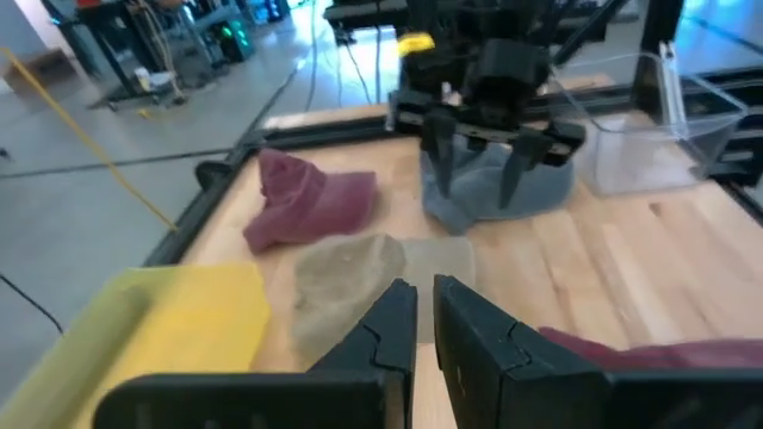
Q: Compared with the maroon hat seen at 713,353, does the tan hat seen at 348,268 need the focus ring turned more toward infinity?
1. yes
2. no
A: 1.
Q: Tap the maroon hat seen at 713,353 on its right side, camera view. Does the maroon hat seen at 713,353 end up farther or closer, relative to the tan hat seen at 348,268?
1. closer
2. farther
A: 1.
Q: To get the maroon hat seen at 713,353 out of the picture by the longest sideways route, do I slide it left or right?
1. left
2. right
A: 1.
